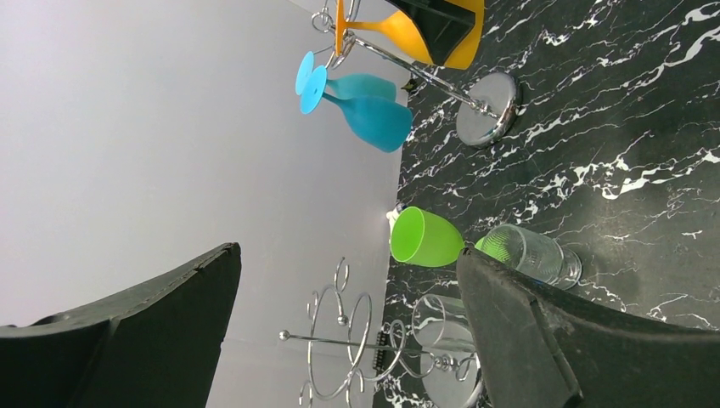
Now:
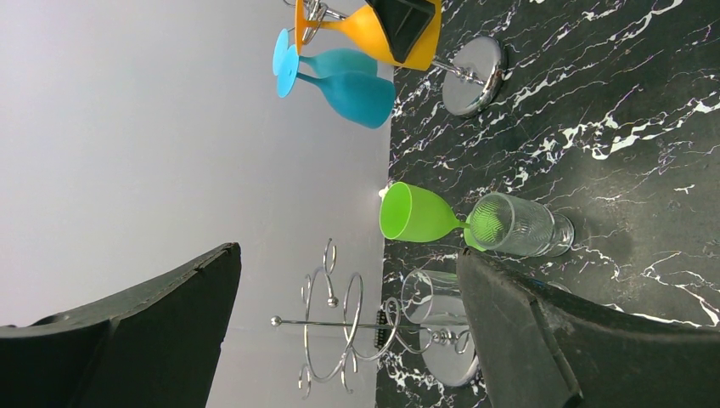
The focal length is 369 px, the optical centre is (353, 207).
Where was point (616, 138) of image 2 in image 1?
[627, 180]
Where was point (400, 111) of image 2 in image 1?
[412, 136]
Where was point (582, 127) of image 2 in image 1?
[593, 167]
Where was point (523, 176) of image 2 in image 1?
[533, 209]
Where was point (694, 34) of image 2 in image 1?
[704, 88]
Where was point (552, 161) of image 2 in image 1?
[562, 197]
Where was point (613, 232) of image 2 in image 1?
[621, 270]
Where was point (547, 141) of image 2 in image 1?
[558, 177]
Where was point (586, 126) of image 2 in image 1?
[597, 166]
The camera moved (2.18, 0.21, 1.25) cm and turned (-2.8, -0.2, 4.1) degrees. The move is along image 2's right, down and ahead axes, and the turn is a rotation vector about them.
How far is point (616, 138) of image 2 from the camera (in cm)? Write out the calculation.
Same point in image 1: (627, 180)
Lens distortion: small
Without the rotation = (627, 180) rotated by (2.8, 0.2, -4.1) degrees = (627, 142)
Shift in x = 627 - 616 = 11 px
Pixels from centre = 627 - 353 = 274 px
Depth = (focal length * move right - pixels from centre * move ahead) / shift = (369 * 2.18 - 274 * 1.25) / 11 = (804.42 - 342.5) / 11 = 461.92 / 11 = 42.0 cm
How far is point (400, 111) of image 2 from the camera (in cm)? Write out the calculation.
Same point in image 1: (412, 136)
Lens distortion: small
Without the rotation = (412, 136) rotated by (2.8, 0.2, -4.1) degrees = (408, 113)
Shift in x = 408 - 400 = 8 px, too small to triangulate
Depth: about 90.7 cm
